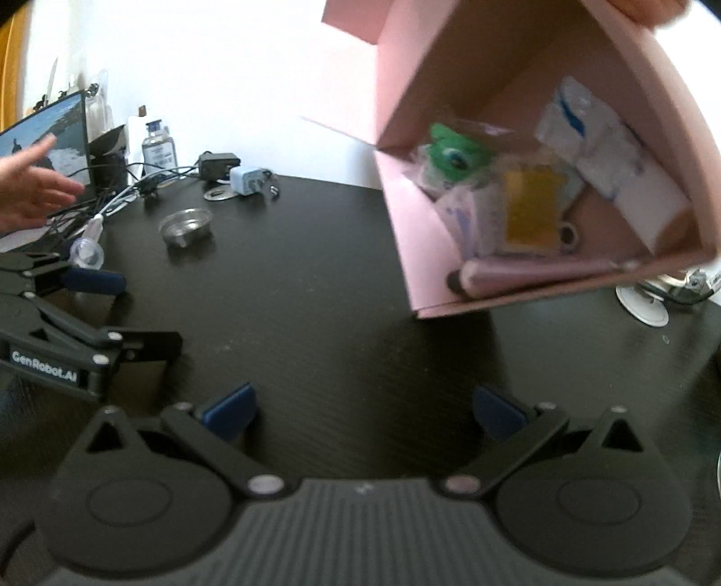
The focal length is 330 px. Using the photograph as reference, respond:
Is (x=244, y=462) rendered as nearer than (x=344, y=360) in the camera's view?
Yes

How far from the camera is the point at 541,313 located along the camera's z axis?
0.682ft

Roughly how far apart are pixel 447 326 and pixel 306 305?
91 millimetres

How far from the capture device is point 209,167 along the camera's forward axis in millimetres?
409

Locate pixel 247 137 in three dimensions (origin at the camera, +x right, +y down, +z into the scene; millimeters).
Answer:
(-186, -274, 467)

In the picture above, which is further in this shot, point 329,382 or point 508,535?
point 329,382

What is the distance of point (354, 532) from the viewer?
0.149 ft

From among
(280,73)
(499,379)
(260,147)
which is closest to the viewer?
(499,379)

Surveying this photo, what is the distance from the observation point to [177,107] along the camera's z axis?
1.646ft

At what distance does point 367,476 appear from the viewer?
4.98 inches

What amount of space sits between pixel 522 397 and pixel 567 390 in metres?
0.03

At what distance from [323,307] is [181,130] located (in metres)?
0.58

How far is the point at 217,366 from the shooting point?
173 mm

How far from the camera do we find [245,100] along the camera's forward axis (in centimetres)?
42.7

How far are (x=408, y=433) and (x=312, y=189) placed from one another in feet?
1.08

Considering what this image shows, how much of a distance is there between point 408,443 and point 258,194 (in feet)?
1.15

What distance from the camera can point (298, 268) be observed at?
0.25 meters

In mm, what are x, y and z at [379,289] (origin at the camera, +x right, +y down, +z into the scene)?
(12, -12, 229)

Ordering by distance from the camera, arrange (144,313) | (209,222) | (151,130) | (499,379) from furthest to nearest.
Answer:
(151,130), (209,222), (144,313), (499,379)

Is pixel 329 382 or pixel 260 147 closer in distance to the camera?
pixel 329 382

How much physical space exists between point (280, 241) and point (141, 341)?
16.3 centimetres

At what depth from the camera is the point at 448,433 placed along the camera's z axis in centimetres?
14.3

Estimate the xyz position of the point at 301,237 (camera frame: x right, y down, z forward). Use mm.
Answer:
(-55, -62, 291)
